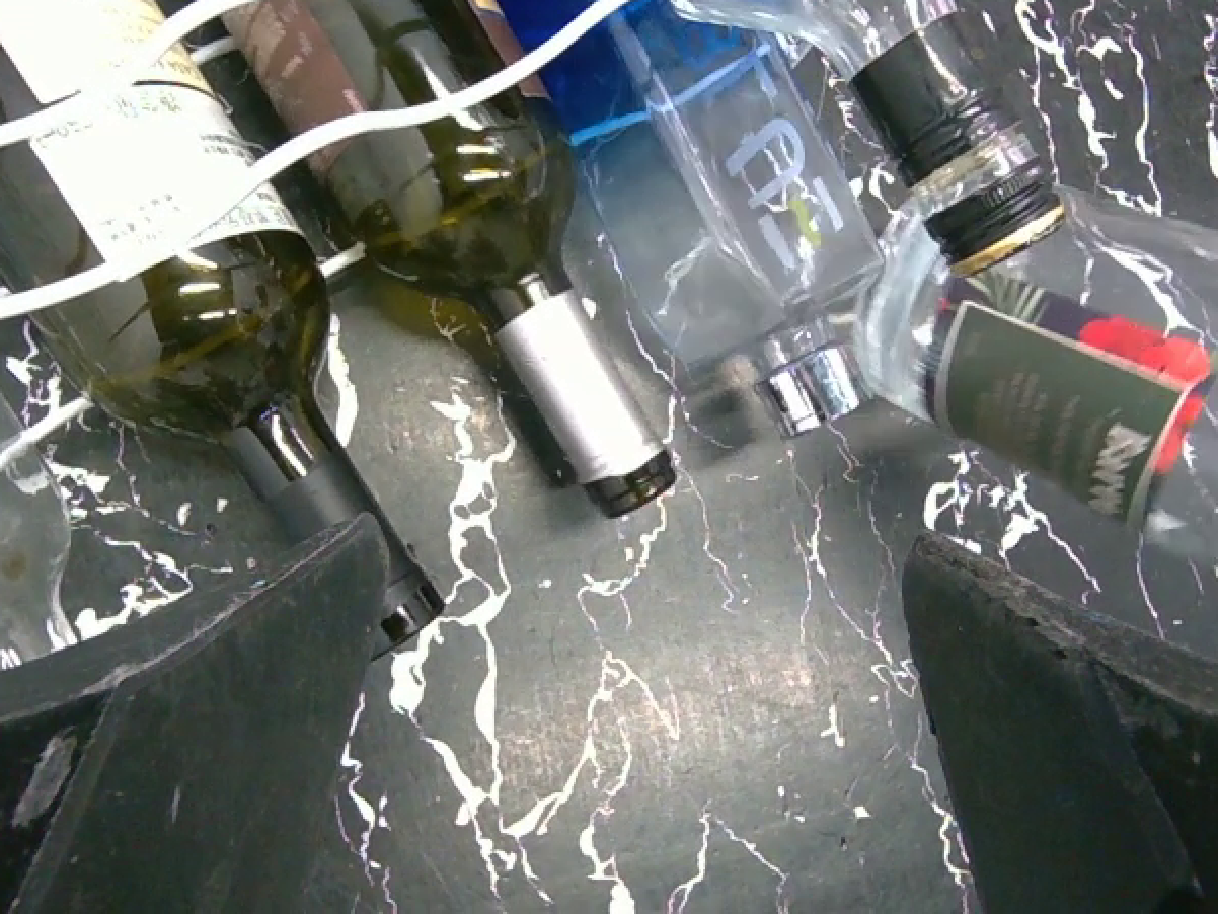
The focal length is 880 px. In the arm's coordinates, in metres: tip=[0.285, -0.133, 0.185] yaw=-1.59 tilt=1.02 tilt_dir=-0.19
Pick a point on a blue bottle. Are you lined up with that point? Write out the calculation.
Blue bottle: pixel (746, 256)
Spot straight below the gripper: (514, 542)
Offset right in the picture ≈ 0.064 m
Offset up in the picture ≈ 0.090 m
Picture right, in the arm's axes = (cos(yaw), sin(yaw)) = (cos(-1.59), sin(-1.59)) = (-0.019, -1.000)
Picture up, in the arm's axes = (-sin(yaw), cos(yaw)) = (1.000, -0.019)
Move = offset right · picture right + offset up · picture up = 0.064 · (-0.019, -1.000) + 0.090 · (1.000, -0.019) = (0.089, -0.066) m
Goal = tip + move = (0.285, -0.133) + (0.089, -0.066) = (0.374, -0.199) m
Length of the move = √(0.089² + (-0.066)²) = 0.111 m
Lined up (within 0.02 m)? 0.111 ≥ 0.02, so no
